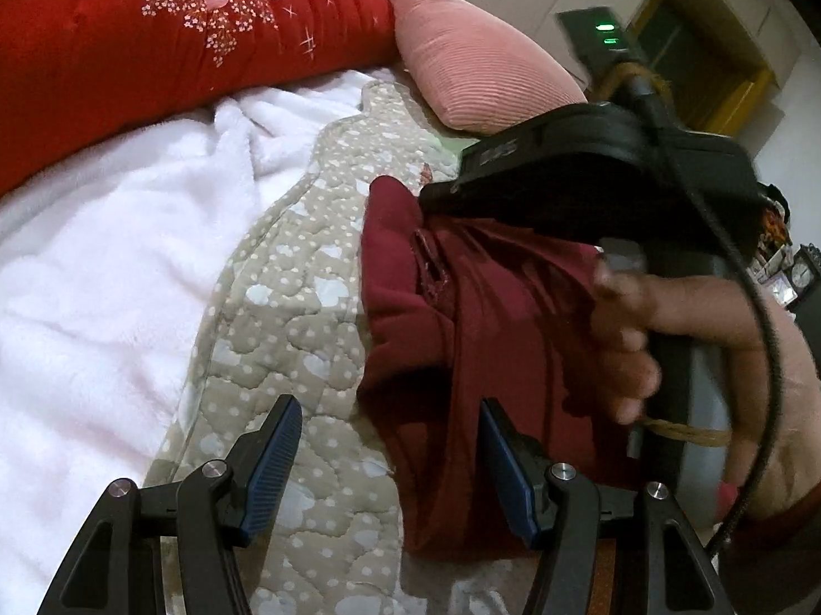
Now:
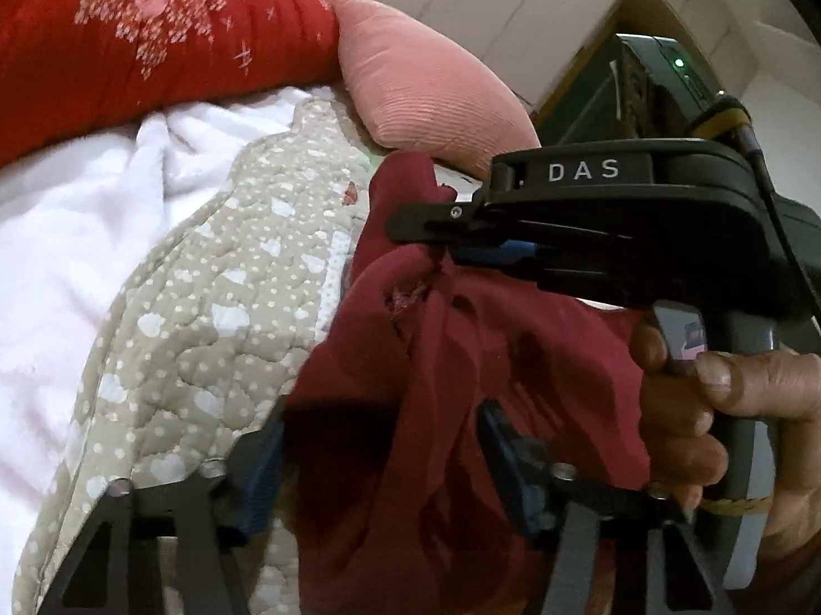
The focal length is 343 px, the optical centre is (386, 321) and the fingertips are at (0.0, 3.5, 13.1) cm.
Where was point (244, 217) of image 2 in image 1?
[332, 197]
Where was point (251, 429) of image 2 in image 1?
[352, 391]
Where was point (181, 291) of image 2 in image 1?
[284, 265]
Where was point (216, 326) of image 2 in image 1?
[319, 297]
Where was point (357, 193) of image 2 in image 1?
[432, 173]
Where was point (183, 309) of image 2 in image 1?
[288, 281]
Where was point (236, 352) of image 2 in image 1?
[338, 321]
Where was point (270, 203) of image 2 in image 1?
[355, 184]
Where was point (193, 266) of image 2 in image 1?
[293, 242]
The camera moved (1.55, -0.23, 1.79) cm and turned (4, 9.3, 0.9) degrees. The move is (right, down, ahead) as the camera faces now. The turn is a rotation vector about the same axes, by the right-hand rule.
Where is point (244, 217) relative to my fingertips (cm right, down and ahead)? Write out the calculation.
Same point in image 1: (332, 197)
Lens distortion: too large to triangulate
Estimated depth ~ 17.9 cm
Right of the camera ~ -8.2 cm
Down from the camera ~ -6.0 cm
Offset = (right, down, depth) - fingertips = (-8.2, -6.0, 17.9) - (0.0, 3.5, 13.1) = (-8.2, -9.5, 4.8) cm
Would the fingertips close on that exact spot? no
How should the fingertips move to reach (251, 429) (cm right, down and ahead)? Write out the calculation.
Same point in image 1: (352, 391)
Lens distortion: too large to triangulate
Estimated depth ~ 11.5 cm
Right of the camera ~ -5.0 cm
Down from the camera ~ 4.0 cm
Offset = (right, down, depth) - fingertips = (-5.0, 4.0, 11.5) - (0.0, 3.5, 13.1) = (-5.0, 0.5, -1.6) cm
Would the fingertips close on that exact spot? maybe
